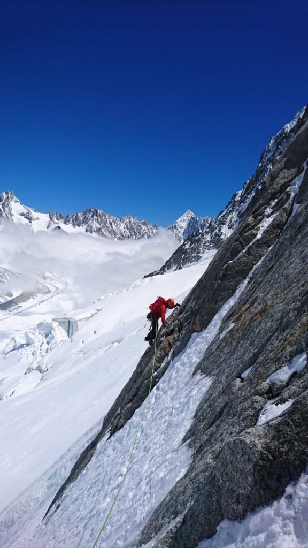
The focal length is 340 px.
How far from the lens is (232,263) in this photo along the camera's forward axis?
459 inches

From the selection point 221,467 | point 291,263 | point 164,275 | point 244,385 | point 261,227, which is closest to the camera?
point 221,467

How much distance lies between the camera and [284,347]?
5.28 meters

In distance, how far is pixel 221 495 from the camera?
154 inches

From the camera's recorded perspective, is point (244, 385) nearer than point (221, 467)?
No

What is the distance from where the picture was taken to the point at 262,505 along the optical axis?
3.37 m

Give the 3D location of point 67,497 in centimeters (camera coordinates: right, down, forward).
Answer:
(-283, 728, 1091)

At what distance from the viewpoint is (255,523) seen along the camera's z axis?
3350 millimetres

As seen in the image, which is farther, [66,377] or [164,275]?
[164,275]

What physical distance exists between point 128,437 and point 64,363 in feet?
107

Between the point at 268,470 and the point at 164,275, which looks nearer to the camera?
the point at 268,470

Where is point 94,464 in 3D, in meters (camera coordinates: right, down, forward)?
(-1.94, 6.25, 11.03)

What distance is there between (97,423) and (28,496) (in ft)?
13.6

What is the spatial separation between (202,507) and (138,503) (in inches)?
126

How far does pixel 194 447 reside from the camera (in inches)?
250

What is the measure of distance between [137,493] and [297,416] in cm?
504

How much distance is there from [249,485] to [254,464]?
0.23m

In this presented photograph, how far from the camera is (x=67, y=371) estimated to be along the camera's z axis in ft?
121

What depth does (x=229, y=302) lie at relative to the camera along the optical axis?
10.9m

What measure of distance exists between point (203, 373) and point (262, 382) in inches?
155

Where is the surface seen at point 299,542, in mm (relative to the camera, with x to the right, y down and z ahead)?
(1237, 2290, 2859)

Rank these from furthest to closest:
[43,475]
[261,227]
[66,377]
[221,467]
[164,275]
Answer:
[164,275] → [66,377] → [43,475] → [261,227] → [221,467]

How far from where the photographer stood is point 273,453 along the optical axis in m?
3.44
